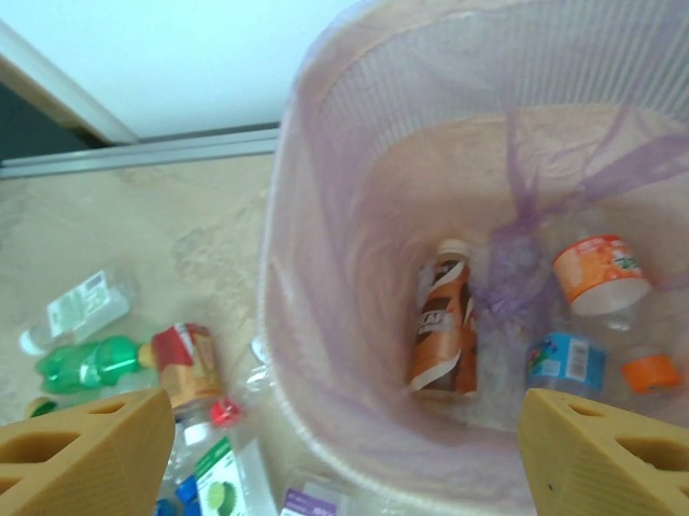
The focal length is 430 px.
| the spot at pixel (484,423) depth estimate | 40.5 cm |
| the spot at pixel (576,447) observed depth | 7.2 cm |
| the spot at pixel (251,66) z-depth | 59.7 cm |
| the spot at pixel (76,354) camera range | 50.9 cm |
| the spot at pixel (576,447) to the spot at pixel (76,354) straight line | 57.3 cm |
| line length the spot at pixel (484,423) to the spot at pixel (156,303) | 43.2 cm |
| deeper object, the spot at pixel (539,280) vs the spot at pixel (156,303) | the spot at pixel (156,303) |
| camera range to the spot at pixel (24,55) | 62.4 cm |
